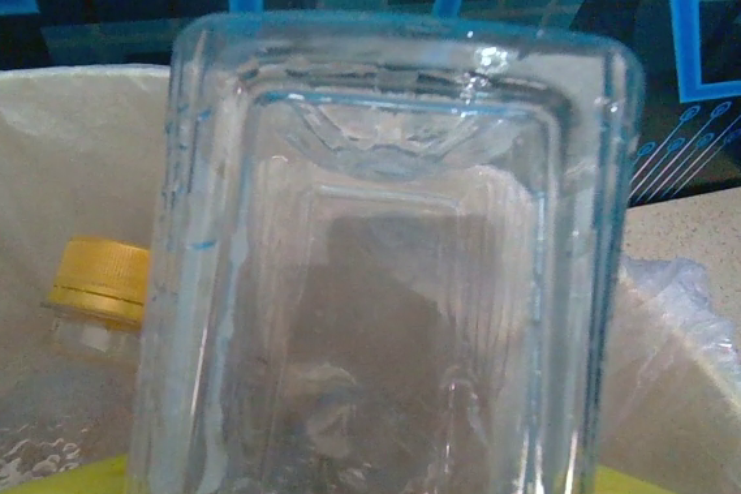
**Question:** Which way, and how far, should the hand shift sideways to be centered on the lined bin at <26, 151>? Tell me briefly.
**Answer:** Looks like 8.2 cm to the left.

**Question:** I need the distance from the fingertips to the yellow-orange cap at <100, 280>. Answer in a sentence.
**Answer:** That's about 6.5 cm.

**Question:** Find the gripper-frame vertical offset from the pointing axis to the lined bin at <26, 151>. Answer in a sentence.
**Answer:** It's 4.3 cm up.

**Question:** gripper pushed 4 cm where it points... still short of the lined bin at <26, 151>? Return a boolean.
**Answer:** True

